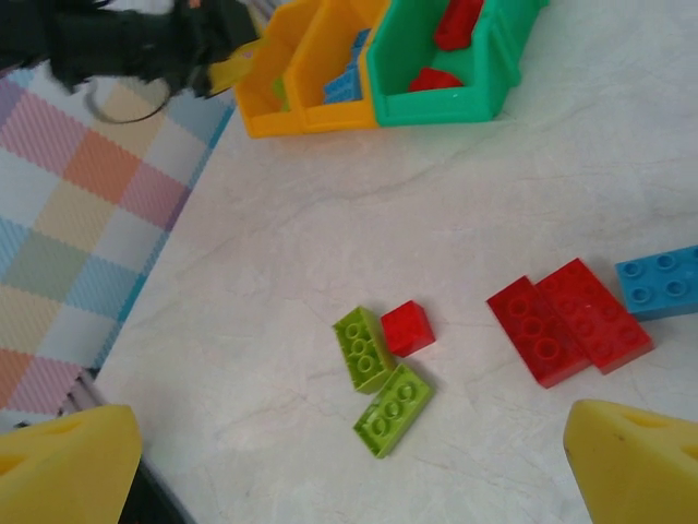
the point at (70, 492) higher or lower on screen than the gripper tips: lower
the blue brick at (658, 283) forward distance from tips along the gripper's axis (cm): 13.9
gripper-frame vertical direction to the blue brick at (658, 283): down
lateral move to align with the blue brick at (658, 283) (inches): right 6.8
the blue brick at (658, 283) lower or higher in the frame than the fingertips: higher
